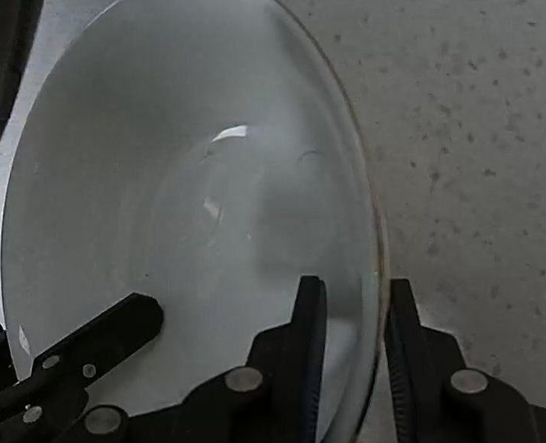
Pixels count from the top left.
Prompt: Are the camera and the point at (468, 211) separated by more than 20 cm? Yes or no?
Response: No

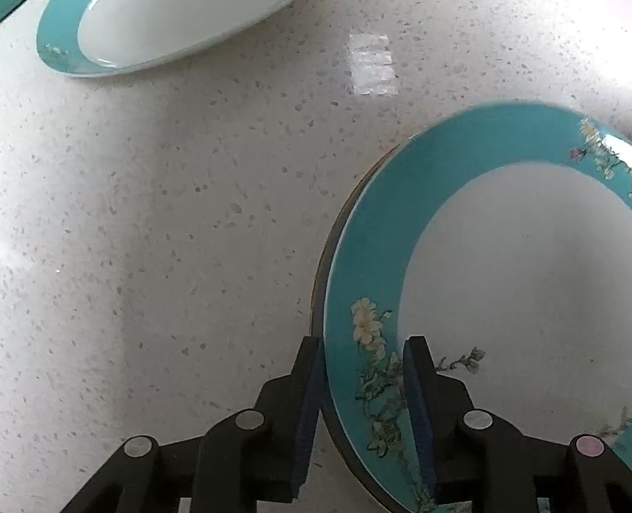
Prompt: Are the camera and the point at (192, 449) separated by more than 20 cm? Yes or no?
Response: No

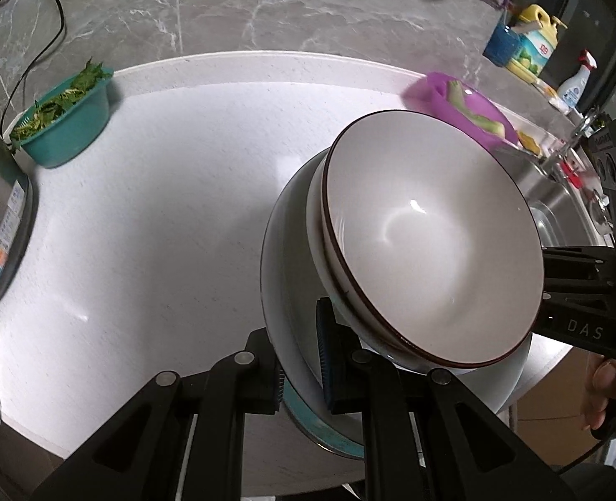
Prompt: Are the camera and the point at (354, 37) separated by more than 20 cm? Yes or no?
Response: Yes

